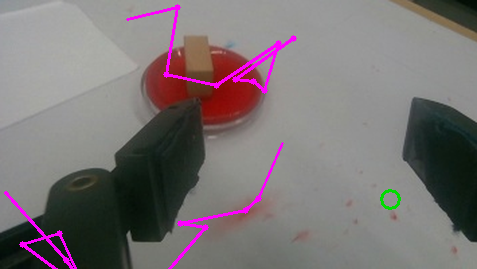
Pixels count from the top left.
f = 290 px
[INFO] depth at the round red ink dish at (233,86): 20 centimeters.
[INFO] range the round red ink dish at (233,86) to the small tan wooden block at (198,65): 4 centimeters.
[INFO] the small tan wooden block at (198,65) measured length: 4 centimeters.
